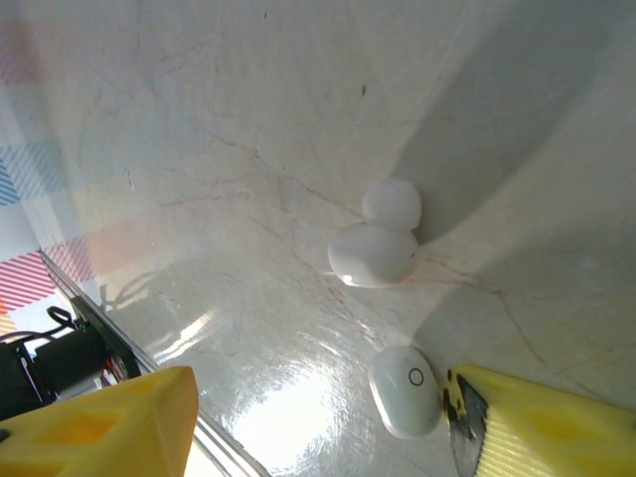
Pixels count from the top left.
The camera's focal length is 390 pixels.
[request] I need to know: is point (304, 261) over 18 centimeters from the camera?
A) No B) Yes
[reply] A
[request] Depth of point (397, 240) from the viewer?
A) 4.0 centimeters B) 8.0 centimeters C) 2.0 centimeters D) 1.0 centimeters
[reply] B
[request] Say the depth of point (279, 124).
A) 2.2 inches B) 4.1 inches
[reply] B
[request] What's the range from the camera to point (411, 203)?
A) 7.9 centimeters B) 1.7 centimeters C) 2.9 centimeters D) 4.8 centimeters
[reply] A
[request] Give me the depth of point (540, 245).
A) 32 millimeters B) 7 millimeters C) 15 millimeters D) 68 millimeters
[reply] D
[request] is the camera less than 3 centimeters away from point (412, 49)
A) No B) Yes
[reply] A
